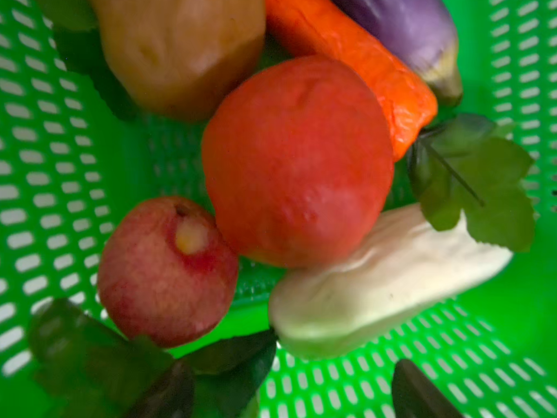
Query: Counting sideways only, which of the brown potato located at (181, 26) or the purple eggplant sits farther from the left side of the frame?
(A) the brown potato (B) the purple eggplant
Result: (B)
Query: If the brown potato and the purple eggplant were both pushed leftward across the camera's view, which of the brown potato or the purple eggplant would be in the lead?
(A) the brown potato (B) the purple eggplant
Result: (A)
